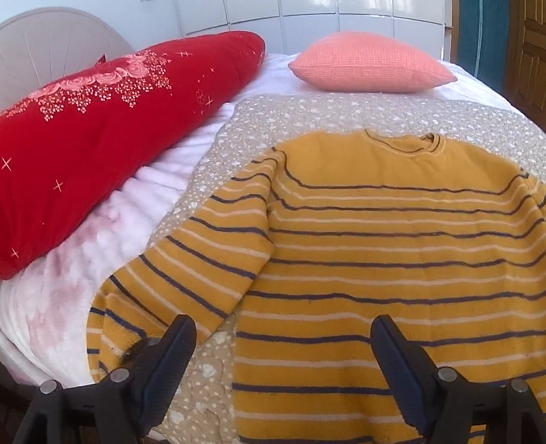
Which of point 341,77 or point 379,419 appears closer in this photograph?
point 379,419

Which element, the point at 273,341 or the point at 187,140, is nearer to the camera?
the point at 273,341

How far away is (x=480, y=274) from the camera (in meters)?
0.203

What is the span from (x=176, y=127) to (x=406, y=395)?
1.732ft

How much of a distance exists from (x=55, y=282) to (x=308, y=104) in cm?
56.6

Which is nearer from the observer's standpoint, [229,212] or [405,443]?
[405,443]

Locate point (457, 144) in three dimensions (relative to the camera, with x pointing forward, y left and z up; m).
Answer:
(0.365, -0.299, 0.134)

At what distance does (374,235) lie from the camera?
26.6cm

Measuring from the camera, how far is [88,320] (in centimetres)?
21.0

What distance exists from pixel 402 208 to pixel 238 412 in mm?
264

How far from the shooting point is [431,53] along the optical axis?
158.3cm

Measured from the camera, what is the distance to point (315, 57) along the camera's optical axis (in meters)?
0.567

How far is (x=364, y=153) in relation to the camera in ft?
1.221

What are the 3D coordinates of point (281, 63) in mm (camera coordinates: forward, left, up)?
(1080, -32, 711)

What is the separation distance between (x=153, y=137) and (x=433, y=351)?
1.639 feet

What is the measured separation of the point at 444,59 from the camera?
1.982 metres

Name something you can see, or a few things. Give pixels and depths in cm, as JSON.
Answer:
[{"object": "striped sweater", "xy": [403, 267], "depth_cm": 23.1}, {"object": "bed", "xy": [332, 119], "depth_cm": 50.2}]

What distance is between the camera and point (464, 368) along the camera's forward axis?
0.484 ft
